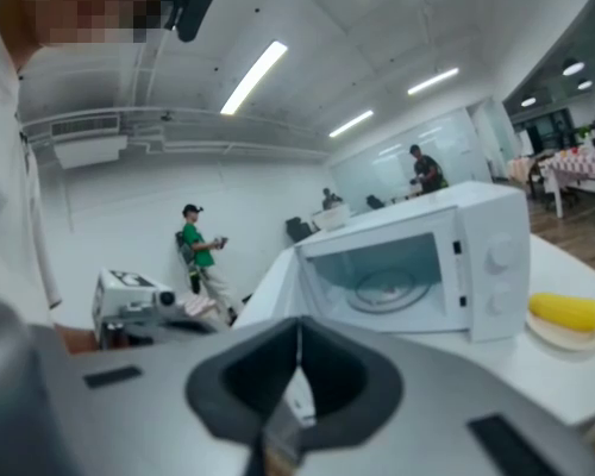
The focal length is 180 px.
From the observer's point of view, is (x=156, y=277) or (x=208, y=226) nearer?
(x=156, y=277)

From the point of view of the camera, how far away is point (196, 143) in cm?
244.4

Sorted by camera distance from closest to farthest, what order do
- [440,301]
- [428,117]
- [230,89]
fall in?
[440,301], [230,89], [428,117]

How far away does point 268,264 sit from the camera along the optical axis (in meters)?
3.53

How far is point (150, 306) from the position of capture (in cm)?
16.5

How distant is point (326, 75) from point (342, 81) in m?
0.54

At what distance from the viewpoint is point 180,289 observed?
2369mm

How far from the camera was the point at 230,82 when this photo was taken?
2.34 meters

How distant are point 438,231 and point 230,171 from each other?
377.0 centimetres

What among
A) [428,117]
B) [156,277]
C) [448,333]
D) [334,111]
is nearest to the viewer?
[448,333]

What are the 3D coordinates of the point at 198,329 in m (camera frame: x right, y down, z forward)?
(-0.105, 0.098, 0.167)

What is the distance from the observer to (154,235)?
2268mm

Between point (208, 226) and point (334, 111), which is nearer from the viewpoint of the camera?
point (208, 226)

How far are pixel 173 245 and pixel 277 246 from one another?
200.5cm

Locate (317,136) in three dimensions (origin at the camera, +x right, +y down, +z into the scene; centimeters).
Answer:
(64.7, -335.7, 540.0)

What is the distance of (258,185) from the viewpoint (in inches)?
149.78

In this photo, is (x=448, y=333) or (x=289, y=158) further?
(x=289, y=158)

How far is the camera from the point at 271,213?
3.87m

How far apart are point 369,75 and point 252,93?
2859 millimetres

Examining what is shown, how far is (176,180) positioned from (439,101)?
6204mm

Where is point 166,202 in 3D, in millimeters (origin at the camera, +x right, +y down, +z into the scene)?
(-2101, -545, 2464)

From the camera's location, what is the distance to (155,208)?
233.7 cm

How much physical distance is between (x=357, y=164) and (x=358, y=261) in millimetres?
5360
